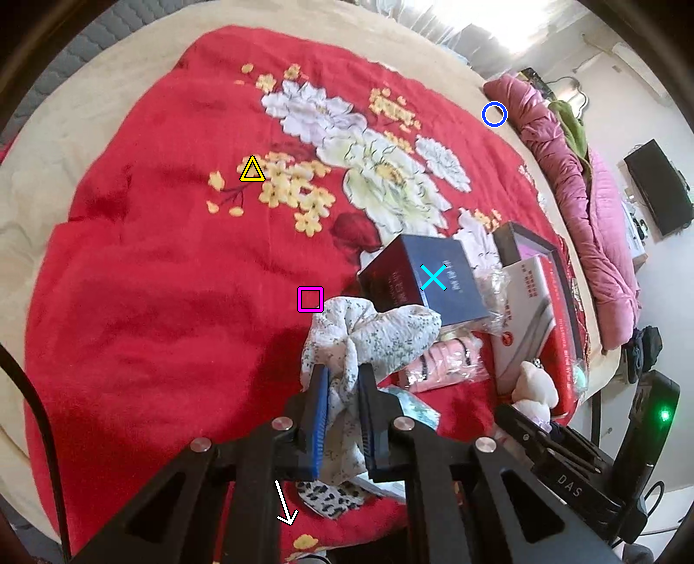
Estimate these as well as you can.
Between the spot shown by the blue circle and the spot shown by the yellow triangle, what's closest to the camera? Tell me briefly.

the spot shown by the yellow triangle

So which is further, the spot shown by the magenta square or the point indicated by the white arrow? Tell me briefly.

Farther: the spot shown by the magenta square

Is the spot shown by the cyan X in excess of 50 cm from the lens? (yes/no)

no

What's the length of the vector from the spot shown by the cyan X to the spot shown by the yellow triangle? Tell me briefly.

Close to 18.4 cm.

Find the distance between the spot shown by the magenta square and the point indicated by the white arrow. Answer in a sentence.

That's roughly 16.9 cm.

